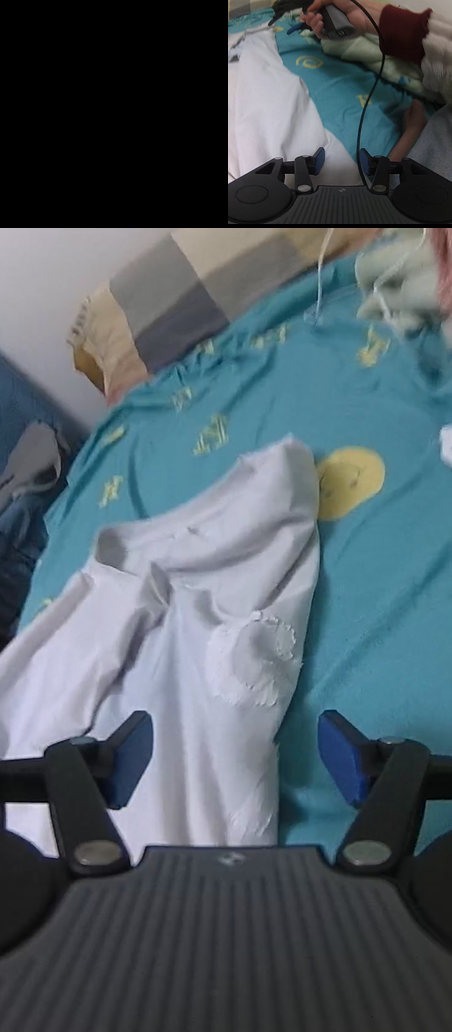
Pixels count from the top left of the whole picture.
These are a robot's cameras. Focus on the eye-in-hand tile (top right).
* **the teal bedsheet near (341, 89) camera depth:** 26 cm.
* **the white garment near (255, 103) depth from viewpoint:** 17 cm.
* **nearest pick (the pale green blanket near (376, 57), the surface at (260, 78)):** The surface at (260, 78).
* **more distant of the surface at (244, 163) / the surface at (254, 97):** The surface at (254, 97).
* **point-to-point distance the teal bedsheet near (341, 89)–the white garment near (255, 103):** 16 cm.
